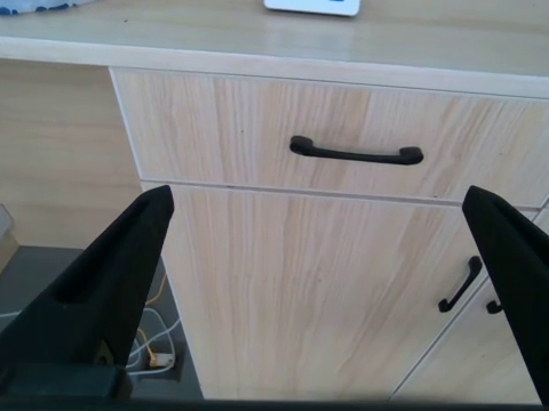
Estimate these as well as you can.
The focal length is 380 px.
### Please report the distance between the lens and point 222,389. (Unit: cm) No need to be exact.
Roughly 87 centimeters.

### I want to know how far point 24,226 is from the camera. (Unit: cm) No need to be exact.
127 centimeters from the camera.

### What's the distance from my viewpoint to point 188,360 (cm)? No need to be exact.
About 106 centimeters.

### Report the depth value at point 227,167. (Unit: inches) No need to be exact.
Roughly 16 inches from the viewpoint.

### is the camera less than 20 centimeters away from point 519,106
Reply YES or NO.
NO

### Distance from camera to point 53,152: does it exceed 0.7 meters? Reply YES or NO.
YES

